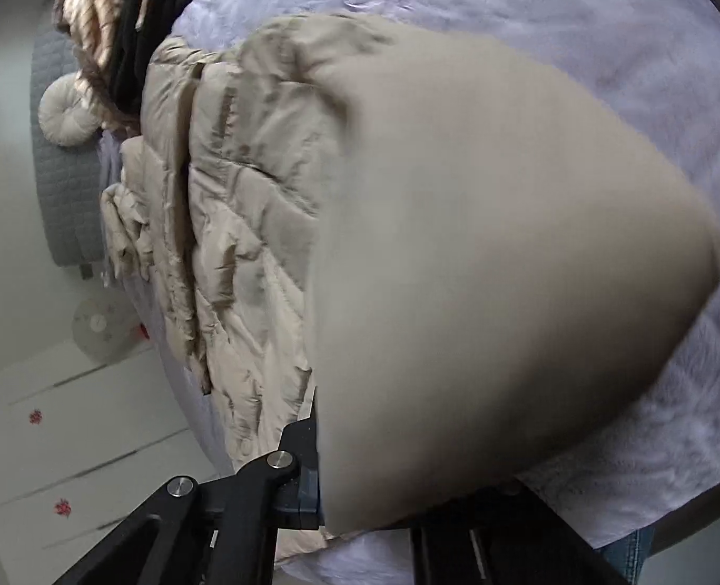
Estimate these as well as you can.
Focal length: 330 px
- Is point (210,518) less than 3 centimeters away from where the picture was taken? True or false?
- False.
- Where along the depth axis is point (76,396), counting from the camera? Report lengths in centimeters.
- 138 centimeters.
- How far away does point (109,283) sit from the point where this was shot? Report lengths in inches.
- 51 inches.
